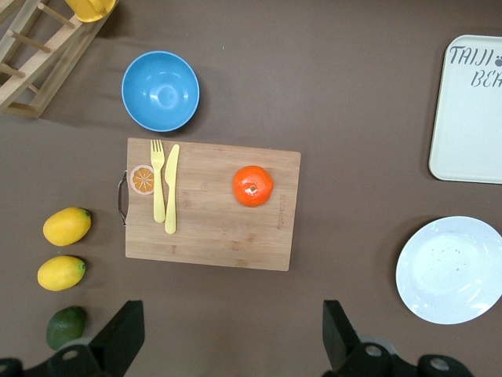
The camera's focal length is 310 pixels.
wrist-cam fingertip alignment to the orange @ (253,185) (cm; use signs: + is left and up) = -1.0, +4.0
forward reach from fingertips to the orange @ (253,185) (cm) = 37.3
